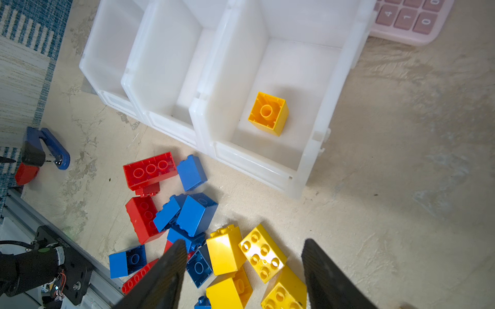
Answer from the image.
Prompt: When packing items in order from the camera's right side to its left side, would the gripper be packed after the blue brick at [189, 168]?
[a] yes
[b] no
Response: [b] no

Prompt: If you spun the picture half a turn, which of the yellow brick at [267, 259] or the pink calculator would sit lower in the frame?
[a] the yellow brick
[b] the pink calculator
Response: [b] the pink calculator

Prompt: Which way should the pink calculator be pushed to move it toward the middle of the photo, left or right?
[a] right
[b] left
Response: [b] left

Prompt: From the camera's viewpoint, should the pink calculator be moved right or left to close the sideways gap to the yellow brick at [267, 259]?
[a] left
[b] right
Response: [a] left

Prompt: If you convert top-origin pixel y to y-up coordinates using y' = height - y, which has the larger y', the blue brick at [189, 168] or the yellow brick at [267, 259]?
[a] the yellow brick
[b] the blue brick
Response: [b] the blue brick

